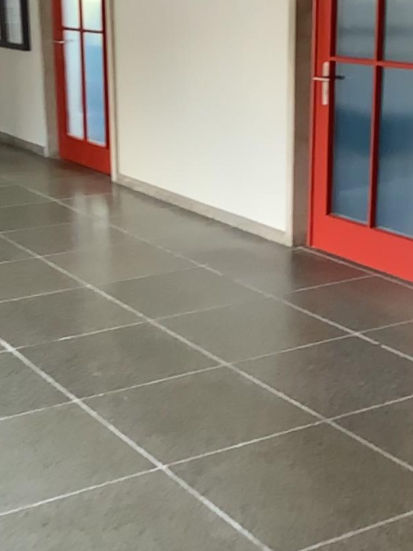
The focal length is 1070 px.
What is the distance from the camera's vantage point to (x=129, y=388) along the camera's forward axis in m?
4.24

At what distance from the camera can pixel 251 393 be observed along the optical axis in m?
4.17

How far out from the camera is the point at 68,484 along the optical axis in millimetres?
3467

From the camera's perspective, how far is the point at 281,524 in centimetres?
321

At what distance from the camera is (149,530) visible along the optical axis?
3.18m
